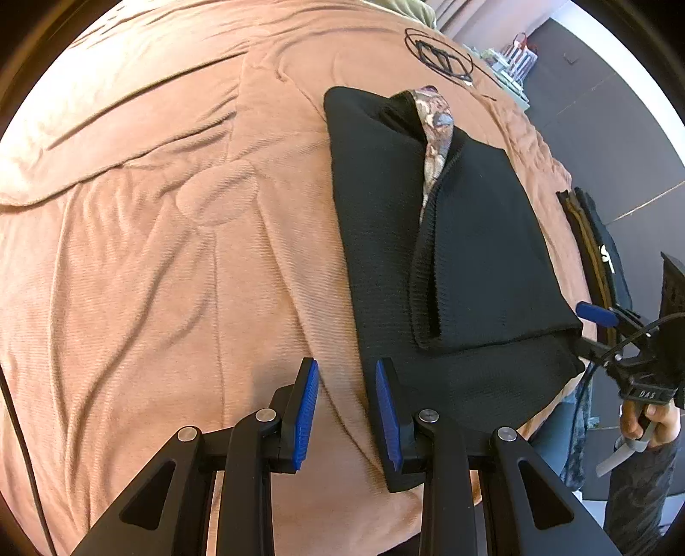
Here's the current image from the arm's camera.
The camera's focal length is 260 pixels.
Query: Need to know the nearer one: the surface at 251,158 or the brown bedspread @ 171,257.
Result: The brown bedspread @ 171,257
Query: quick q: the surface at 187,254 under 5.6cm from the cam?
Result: No
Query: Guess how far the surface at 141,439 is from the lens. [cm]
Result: 8.9cm
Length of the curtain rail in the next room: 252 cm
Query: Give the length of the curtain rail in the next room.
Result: 252 cm
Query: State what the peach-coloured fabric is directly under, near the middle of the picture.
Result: A black cloth
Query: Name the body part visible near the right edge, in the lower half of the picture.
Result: A person's hand
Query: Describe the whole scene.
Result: A wrist or gripper camera looks down at a surface covered in wrinkled peach-coloured fabric, with a partly folded black cloth lying on it. Black gripper fingers with blue tips reach in from the bottom, and another dark gripper with blue pads is at the right edge, near a person's hand. A grey floor and some folded dark items are visible in the background.
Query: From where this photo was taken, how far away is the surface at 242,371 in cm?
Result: 12.1cm
